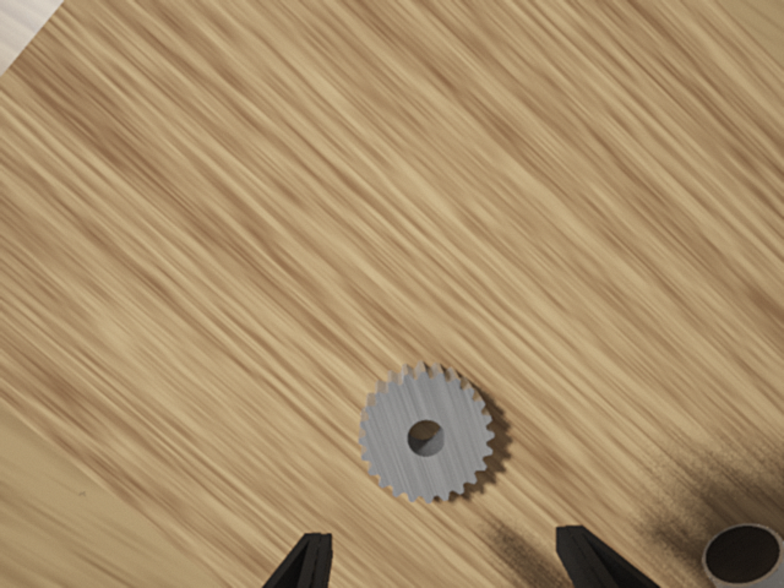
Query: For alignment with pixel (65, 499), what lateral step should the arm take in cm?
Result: 12.2 to the left
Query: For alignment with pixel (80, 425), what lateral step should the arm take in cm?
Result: 11.5 to the left
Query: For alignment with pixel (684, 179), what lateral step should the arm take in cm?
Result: 8.7 to the right
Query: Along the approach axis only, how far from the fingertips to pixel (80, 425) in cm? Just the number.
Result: 8.0
